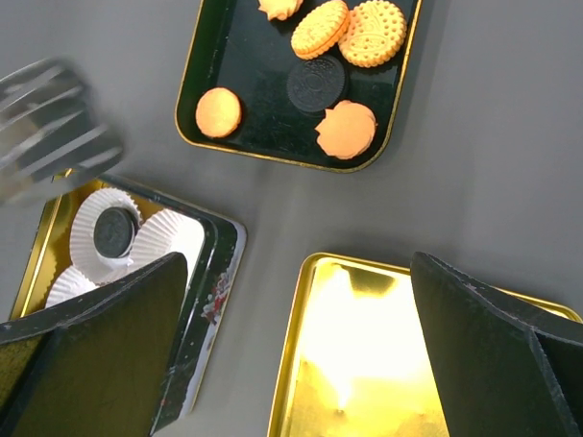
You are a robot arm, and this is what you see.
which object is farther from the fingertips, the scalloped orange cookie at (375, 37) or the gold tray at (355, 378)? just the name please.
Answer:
The scalloped orange cookie.
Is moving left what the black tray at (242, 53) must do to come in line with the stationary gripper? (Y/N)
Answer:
N.
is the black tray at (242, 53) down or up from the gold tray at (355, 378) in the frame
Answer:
Up.
